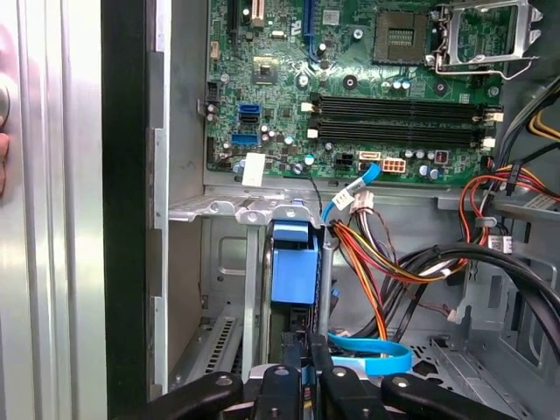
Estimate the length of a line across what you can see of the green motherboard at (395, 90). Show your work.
Actual size ≈ 24.0 cm
Endpoints: (209, 81), (499, 95)
Apparent size = √((499 − 209)² + (95 − 81)²) = 290 px
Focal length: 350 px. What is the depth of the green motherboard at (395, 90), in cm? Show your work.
Depth = focal length × actual size ÷ apparent size = 350 × 24.0 ÷ 290 = 29.0 cm
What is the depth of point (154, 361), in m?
0.16
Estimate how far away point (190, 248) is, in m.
0.28
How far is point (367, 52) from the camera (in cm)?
28.3
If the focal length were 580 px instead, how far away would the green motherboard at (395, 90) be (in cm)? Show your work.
Depth = focal length × actual size ÷ apparent size = 580 × 24.0 ÷ 290 = 48.0 cm
